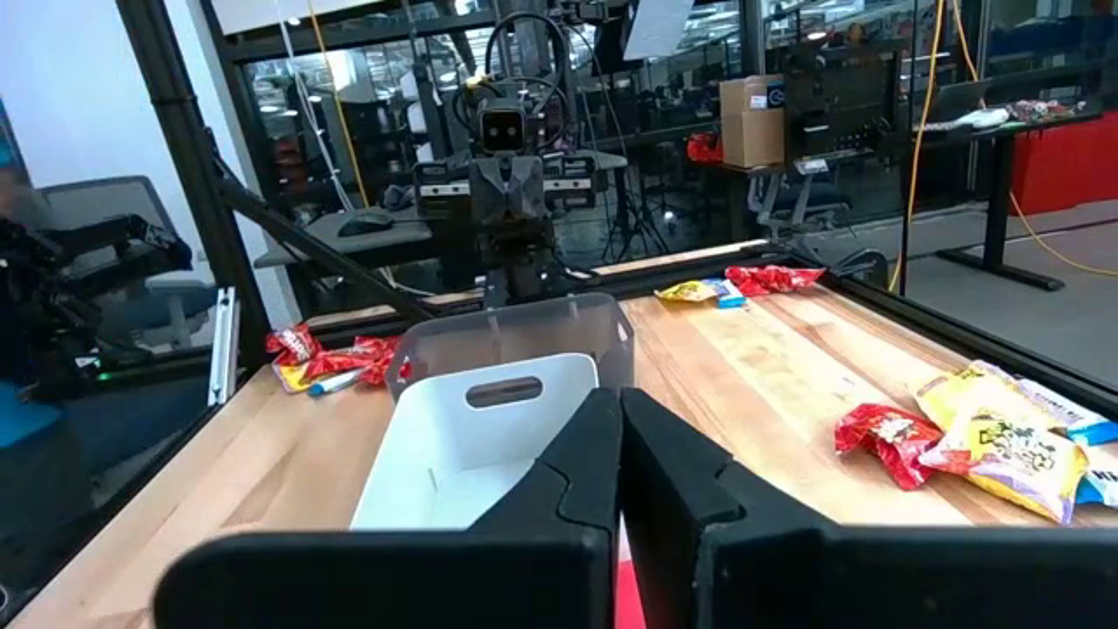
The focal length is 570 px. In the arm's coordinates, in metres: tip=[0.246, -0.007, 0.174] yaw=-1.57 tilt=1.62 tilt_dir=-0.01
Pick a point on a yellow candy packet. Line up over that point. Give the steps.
Yellow candy packet: at (1010, 456)
Spot straight below the gripper: below the image
Error right in the image ≈ 0.235 m
Error up in the image ≈ 0.200 m
Image right, in the arm's axes = (cos(yaw), sin(yaw)) = (cos(-1.57), sin(-1.57)) = (0.001, -1.000)
Image up, in the arm's axes = (-sin(yaw), cos(yaw)) = (1.000, 0.001)
Move = error right · image right + error up · image up = 0.235 · (0.001, -1.000) + 0.200 · (1.000, 0.001) = (0.200, -0.235) m
Goal = tip + move = (0.246, -0.007) + (0.200, -0.235) = (0.446, -0.242) m
Length of the move = √(0.200² + (-0.235)²) = 0.309 m
Lined up already (within 0.02 m)? 0.309 ≥ 0.02, so no
